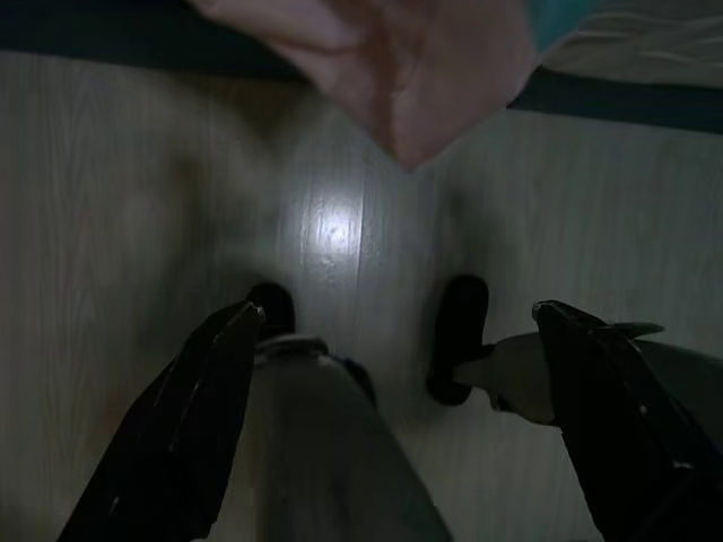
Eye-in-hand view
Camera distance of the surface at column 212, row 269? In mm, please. 612 mm
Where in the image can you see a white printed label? not found
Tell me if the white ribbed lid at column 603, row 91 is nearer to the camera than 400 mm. white ribbed lid not visible
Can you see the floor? yes
